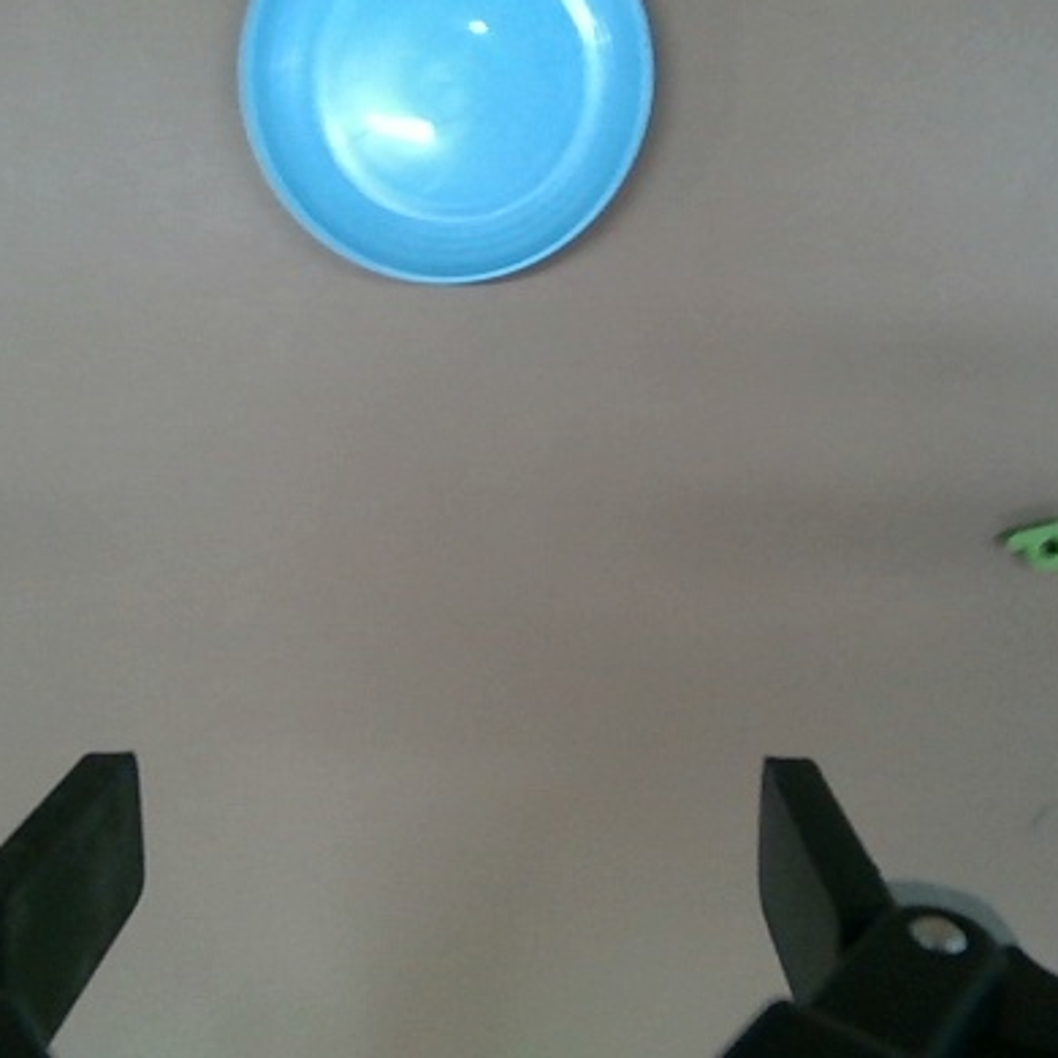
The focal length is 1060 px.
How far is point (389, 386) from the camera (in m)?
0.560
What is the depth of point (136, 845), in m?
0.152
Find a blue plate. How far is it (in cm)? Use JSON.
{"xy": [443, 39], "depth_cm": 52.1}
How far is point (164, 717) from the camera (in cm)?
59.7
